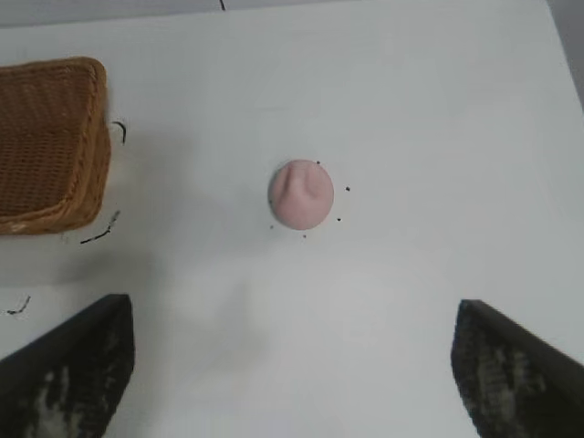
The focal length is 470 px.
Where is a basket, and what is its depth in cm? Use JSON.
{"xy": [46, 147], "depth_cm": 51.1}
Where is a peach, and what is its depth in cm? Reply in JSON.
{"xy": [301, 193], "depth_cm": 42.0}
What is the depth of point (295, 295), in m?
0.42
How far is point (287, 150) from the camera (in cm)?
49.2
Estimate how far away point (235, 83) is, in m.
0.54
